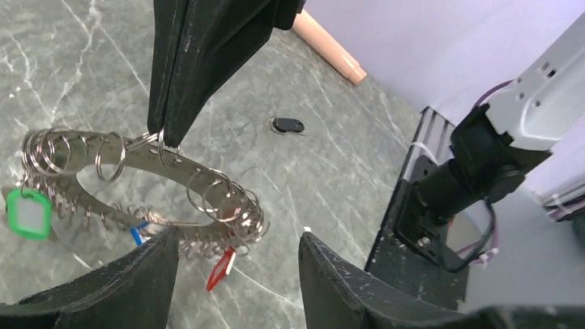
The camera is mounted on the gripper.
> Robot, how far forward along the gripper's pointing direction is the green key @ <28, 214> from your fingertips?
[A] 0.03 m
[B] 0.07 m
A
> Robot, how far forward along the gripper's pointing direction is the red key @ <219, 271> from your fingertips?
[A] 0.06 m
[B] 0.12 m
A
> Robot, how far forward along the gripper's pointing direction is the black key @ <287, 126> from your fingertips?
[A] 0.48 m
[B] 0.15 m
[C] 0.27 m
C
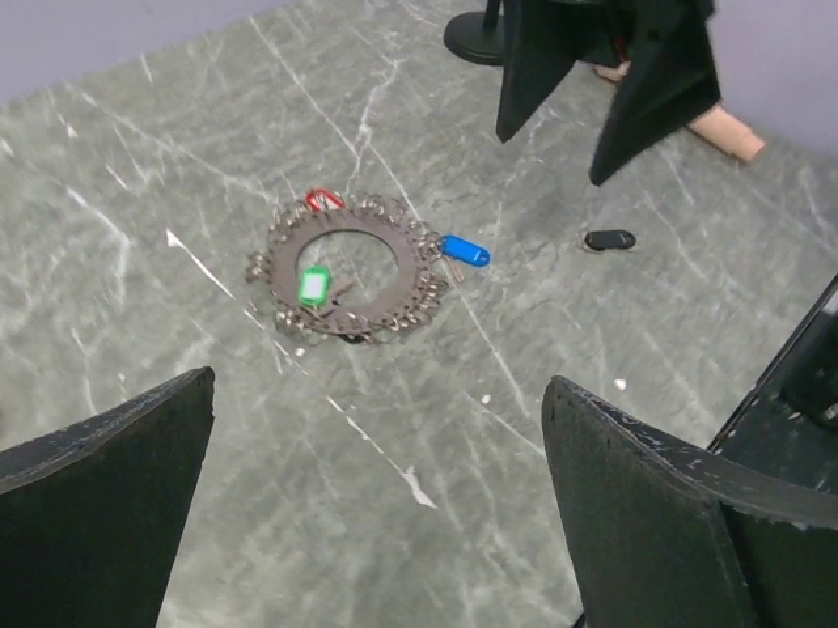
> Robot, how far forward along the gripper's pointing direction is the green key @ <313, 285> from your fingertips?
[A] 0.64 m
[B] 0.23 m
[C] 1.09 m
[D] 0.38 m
B
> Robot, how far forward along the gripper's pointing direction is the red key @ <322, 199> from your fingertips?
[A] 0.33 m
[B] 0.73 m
A
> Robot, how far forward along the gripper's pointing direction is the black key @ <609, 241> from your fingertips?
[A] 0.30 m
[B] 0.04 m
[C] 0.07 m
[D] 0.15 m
A
